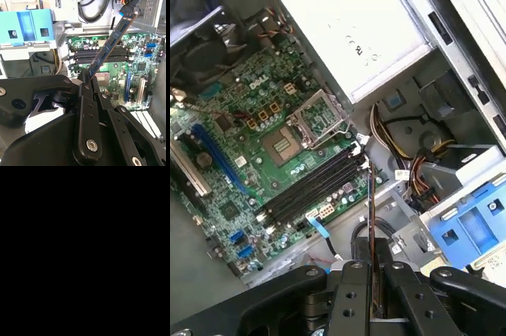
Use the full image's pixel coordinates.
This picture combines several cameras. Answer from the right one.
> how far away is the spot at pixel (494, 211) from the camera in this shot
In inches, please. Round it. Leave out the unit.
8
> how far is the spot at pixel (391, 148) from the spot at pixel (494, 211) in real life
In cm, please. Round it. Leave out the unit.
17
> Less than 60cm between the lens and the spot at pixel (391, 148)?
yes
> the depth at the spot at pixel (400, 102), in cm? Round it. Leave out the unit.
36
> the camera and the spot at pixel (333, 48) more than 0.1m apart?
yes
